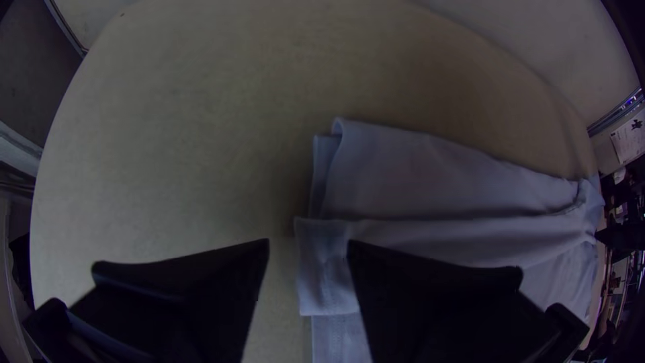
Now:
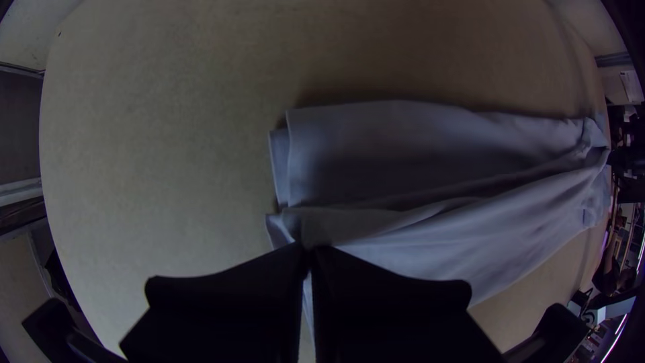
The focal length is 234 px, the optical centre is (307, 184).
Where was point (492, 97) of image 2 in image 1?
[501, 152]
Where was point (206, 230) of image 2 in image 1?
[217, 226]
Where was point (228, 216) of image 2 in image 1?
[248, 216]
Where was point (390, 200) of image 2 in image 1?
[419, 223]
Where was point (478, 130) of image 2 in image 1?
[491, 175]
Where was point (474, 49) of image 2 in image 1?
[485, 111]
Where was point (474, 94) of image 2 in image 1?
[485, 147]
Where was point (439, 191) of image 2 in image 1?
[461, 224]
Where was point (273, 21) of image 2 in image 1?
[325, 57]
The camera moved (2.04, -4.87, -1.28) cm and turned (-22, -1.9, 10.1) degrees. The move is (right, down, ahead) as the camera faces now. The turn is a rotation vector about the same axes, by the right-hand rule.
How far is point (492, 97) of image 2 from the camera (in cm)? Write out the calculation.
Match in image 1: (501, 152)
Lens distortion: too large to triangulate
Estimated depth ≈ 14.8 cm
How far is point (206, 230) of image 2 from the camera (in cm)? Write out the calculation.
Match in image 1: (217, 226)
Lens distortion: too large to triangulate
Estimated depth ≈ 14.8 cm
